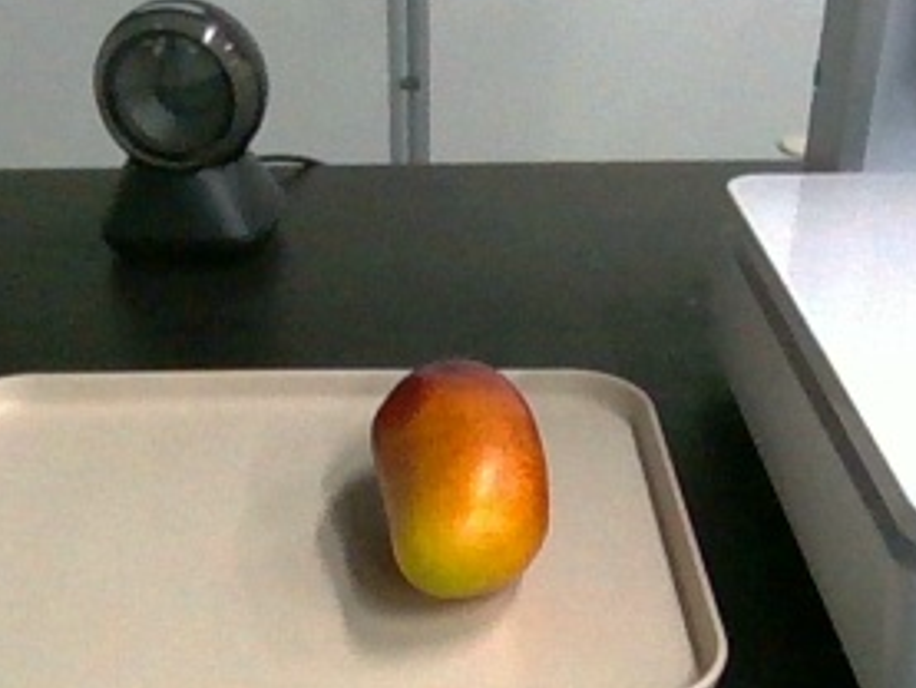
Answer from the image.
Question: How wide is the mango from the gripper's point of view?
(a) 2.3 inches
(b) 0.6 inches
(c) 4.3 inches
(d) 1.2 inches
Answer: (a) 2.3 inches

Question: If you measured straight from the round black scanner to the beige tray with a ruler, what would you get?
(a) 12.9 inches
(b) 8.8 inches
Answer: (a) 12.9 inches

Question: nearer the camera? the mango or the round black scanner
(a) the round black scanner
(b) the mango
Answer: (b) the mango

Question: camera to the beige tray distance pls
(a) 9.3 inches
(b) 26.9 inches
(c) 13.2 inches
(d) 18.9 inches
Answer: (d) 18.9 inches

